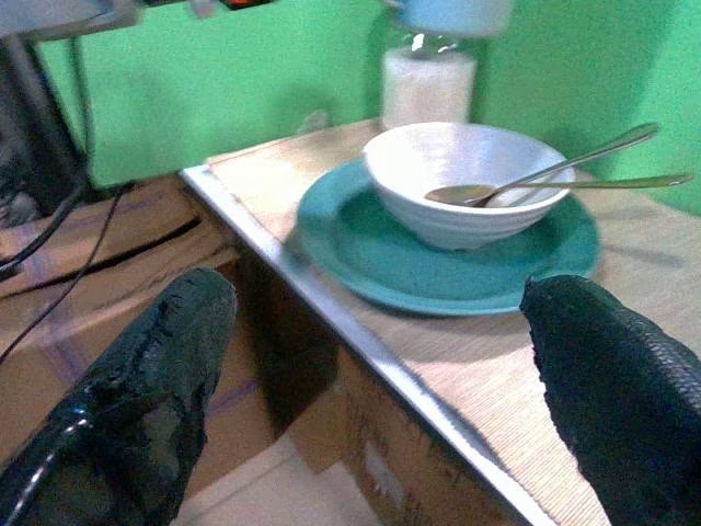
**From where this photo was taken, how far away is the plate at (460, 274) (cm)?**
30.9cm

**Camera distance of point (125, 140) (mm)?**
465mm

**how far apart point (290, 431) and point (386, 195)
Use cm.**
76.6cm

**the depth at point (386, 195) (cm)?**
29.8cm

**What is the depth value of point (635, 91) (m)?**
0.377m

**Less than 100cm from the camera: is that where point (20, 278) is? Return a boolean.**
true

